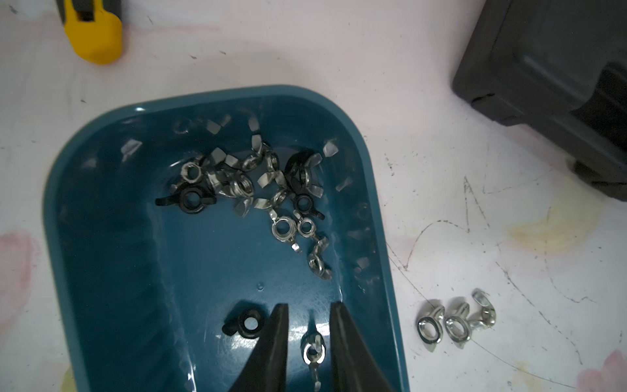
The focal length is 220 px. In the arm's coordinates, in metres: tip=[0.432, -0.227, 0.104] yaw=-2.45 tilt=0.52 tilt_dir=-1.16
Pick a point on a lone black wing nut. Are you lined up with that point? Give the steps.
Lone black wing nut: at (249, 322)
Spot straight below the gripper: (293, 259)
Error right in the image ≈ -0.035 m
Error up in the image ≈ -0.045 m
Image right, in the arm's axes = (cos(yaw), sin(yaw)) = (cos(-2.45), sin(-2.45)) = (-0.770, -0.638)
Image up, in the arm's axes = (-sin(yaw), cos(yaw)) = (0.638, -0.770)
Move = error right × image right + error up × image up = -0.035 × (-0.770, -0.638) + (-0.045) × (0.638, -0.770) = (-0.002, 0.057) m
Target = tip + move = (0.432, -0.227) + (-0.002, 0.057) = (0.430, -0.170) m
Length of the move = √((-0.002)² + 0.057²) = 0.057 m
Lined up (within 0.02 m)? 0.057 ≥ 0.02, so no
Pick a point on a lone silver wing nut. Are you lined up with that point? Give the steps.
Lone silver wing nut: at (313, 351)
Spot straight below the gripper: (293, 259)
Error right in the image ≈ 0.018 m
Error up in the image ≈ -0.075 m
Image right, in the arm's axes = (cos(yaw), sin(yaw)) = (cos(-2.45), sin(-2.45)) = (-0.770, -0.638)
Image up, in the arm's axes = (-sin(yaw), cos(yaw)) = (0.638, -0.770)
Move = error right × image right + error up × image up = 0.018 × (-0.770, -0.638) + (-0.075) × (0.638, -0.770) = (-0.062, 0.046) m
Target = tip + move = (0.432, -0.227) + (-0.062, 0.046) = (0.370, -0.181) m
Length of the move = √((-0.062)² + 0.046²) = 0.077 m
Lined up (within 0.02 m)? 0.077 ≥ 0.02, so no
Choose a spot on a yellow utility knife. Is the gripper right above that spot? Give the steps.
Yellow utility knife: at (93, 33)
Spot straight below the gripper: (293, 259)
Error right in the image ≈ -0.134 m
Error up in the image ≈ 0.150 m
Image right, in the arm's axes = (cos(yaw), sin(yaw)) = (cos(-2.45), sin(-2.45)) = (-0.770, -0.638)
Image up, in the arm's axes = (-sin(yaw), cos(yaw)) = (0.638, -0.770)
Move = error right × image right + error up × image up = -0.134 × (-0.770, -0.638) + 0.150 × (0.638, -0.770) = (0.199, -0.030) m
Target = tip + move = (0.432, -0.227) + (0.199, -0.030) = (0.631, -0.257) m
Length of the move = √(0.199² + (-0.030)²) = 0.201 m
Lined up (within 0.02 m)? 0.201 ≥ 0.02, so no
